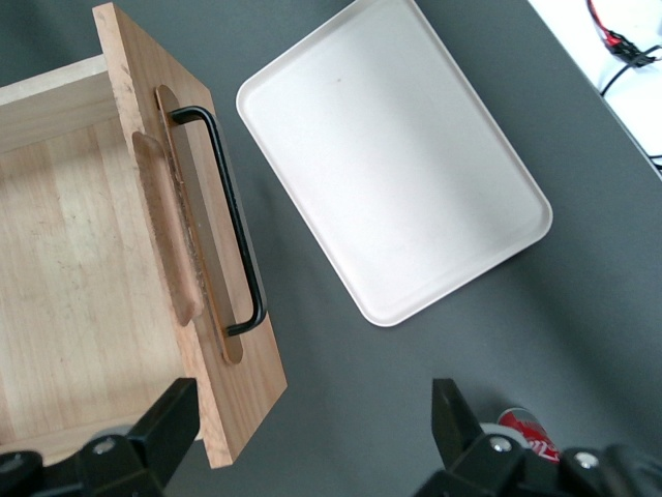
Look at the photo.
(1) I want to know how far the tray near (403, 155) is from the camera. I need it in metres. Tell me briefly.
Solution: Maybe 0.521 metres.
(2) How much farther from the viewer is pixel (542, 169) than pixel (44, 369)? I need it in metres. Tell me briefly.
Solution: 0.132 metres farther.
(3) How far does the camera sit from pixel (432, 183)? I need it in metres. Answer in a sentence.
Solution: The depth is 0.517 metres.
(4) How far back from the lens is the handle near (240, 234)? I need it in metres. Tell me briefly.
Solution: Approximately 0.274 metres.
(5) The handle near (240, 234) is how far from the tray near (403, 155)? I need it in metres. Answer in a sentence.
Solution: It's about 0.312 metres.
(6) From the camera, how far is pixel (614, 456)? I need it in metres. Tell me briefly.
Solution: Roughly 0.090 metres.
